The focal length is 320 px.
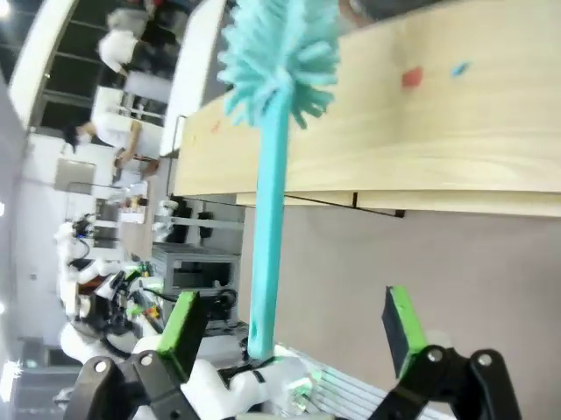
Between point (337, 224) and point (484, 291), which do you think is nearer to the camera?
point (484, 291)

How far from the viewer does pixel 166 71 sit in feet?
13.27

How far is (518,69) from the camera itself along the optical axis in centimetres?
18.5

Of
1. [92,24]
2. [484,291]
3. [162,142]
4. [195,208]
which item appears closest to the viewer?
[484,291]

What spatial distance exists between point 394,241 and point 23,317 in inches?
265.92

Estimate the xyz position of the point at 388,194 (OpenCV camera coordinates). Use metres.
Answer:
(0.105, -0.021, 0.295)

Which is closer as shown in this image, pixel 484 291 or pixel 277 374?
pixel 484 291

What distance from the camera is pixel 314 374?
38.16 inches

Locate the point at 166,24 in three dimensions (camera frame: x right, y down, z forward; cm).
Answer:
(-185.6, -315.0, 428.4)

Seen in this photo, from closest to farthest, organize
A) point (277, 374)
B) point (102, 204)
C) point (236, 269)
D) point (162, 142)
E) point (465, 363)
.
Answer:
point (465, 363), point (277, 374), point (162, 142), point (236, 269), point (102, 204)

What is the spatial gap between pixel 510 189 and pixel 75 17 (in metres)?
6.27

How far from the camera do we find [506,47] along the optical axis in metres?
0.19

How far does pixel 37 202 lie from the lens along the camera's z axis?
15.426 feet

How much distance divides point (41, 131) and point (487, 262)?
5.97m

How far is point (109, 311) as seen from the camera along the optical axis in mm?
606

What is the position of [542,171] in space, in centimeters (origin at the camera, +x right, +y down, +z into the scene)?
(19.2, -3.3, 17.4)

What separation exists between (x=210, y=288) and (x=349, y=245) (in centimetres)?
179.4

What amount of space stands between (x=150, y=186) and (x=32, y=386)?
424.8cm

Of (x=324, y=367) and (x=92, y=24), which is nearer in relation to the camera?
(x=324, y=367)

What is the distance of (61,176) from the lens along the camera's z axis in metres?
5.04

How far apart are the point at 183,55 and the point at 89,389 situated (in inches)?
92.43

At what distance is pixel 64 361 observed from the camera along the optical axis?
471.1 cm

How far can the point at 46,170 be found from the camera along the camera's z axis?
476.5 cm
